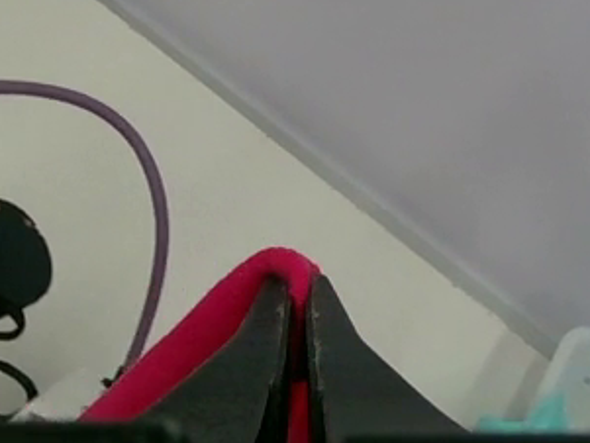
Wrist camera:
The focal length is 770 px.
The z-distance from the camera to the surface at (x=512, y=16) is 0.63 metres.
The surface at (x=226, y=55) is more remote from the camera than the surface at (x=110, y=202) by 0.11 metres.
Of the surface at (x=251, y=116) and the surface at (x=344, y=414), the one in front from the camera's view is the surface at (x=344, y=414).
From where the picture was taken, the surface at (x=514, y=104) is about 0.68 metres away.
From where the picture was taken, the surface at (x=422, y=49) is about 0.69 metres away.
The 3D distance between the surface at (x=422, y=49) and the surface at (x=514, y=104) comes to 0.10 metres.
